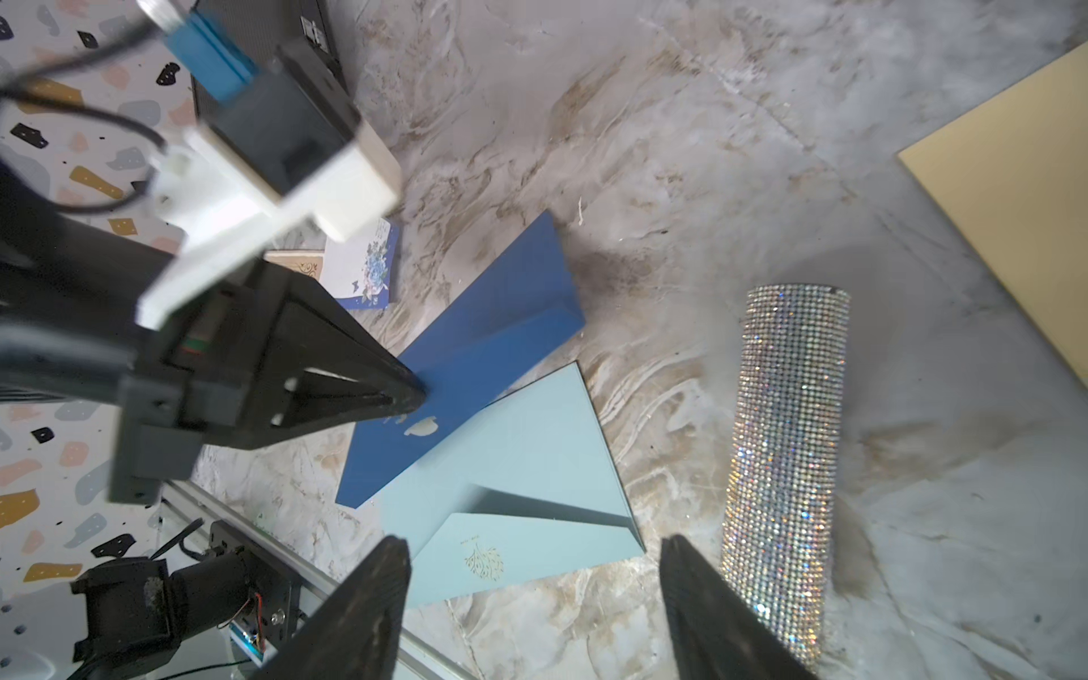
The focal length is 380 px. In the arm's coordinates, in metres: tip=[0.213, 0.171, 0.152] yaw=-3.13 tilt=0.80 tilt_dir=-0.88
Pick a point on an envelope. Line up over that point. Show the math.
Envelope: pixel (518, 447)
Spot straight below the gripper: (674, 467)
Gap right in the picture ~ -0.105 m
Gap up in the picture ~ 0.002 m
Picture right, in the arm's axes = (cos(yaw), sin(yaw)) = (cos(-3.13), sin(-3.13)) = (-1.000, -0.012)
Picture up, in the arm's axes = (-sin(yaw), cos(yaw)) = (0.012, -1.000)
Move = gap right * picture right + gap up * picture up = -0.105 * (-1.000, -0.012) + 0.002 * (0.012, -1.000) = (0.105, -0.001) m
Target = tip + move = (0.213, 0.171) + (0.105, -0.001) = (0.318, 0.170) m
Length of the move = sqrt(0.105**2 + (-0.001)**2) = 0.105 m
Lined up before moving (within 0.02 m)? 0.105 >= 0.02, so no
